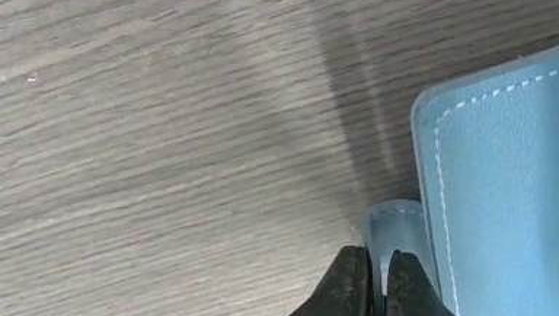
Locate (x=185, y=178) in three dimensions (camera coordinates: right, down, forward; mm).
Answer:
(-21, 5, 153)

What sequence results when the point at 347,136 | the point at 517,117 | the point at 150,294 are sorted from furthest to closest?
the point at 150,294, the point at 347,136, the point at 517,117

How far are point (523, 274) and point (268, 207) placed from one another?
63 mm

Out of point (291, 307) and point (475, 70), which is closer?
point (475, 70)

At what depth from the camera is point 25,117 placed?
0.477ft

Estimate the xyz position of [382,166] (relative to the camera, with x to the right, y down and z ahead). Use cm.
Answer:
(2.5, 0.2, 15.1)

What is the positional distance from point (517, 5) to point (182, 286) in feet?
0.356

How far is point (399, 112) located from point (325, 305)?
57mm

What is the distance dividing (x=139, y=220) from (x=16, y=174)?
0.028 metres

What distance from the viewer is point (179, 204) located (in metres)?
0.157

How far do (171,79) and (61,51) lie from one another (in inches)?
0.86

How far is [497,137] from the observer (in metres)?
0.127

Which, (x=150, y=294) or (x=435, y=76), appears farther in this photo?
(x=150, y=294)

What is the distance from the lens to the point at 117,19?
13.4 cm

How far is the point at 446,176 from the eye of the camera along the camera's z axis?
0.433 ft

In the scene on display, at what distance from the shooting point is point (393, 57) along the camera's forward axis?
0.447 feet

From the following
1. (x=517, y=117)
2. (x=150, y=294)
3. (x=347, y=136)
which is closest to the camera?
(x=517, y=117)

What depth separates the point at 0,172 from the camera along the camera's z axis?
0.501 feet

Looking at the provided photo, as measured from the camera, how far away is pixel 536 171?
0.128 m

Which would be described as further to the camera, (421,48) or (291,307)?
(291,307)

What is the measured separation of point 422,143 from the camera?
0.133 m

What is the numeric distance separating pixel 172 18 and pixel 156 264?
65 millimetres

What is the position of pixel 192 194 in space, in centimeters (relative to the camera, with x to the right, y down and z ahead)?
(-2.0, 0.9, 15.5)
